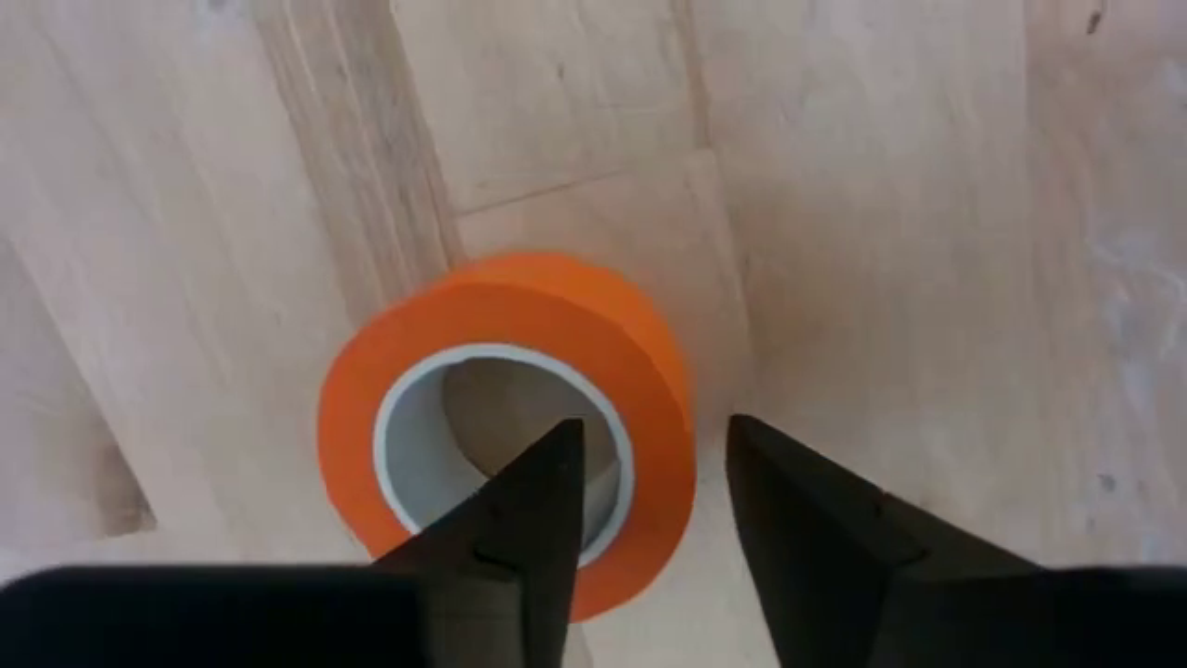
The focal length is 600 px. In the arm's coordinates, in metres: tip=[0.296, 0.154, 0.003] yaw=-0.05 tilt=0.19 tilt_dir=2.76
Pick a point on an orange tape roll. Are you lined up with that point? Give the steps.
Orange tape roll: pixel (509, 418)
Spot straight below the gripper: (655, 439)
Gap right in the picture ≈ -0.028 m
Gap up in the picture ≈ 0.001 m
Picture right, in the arm's axes = (cos(yaw), sin(yaw)) = (cos(-0.05), sin(-0.05)) = (0.999, -0.050)
Picture up, in the arm's axes = (-sin(yaw), cos(yaw)) = (0.050, 0.999)
Move = gap right × picture right + gap up × picture up = -0.028 × (0.999, -0.050) + 0.001 × (0.050, 0.999) = (-0.028, 0.002) m
New position = tip + move = (0.296, 0.154) + (-0.028, 0.002) = (0.268, 0.156) m
Distance to move = √((-0.028)² + 0.002²) = 0.028 m
Lined up (within 0.02 m)? 0.028 ≥ 0.02, so no
